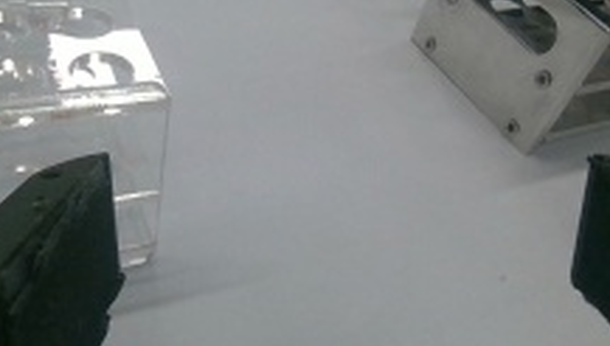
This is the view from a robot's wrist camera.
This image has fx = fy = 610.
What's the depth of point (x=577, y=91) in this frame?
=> roughly 27.9 centimeters
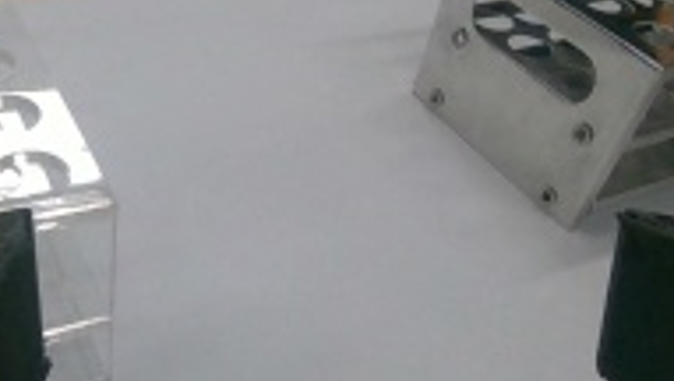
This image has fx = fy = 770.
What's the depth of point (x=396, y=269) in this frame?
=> roughly 27.2 centimeters
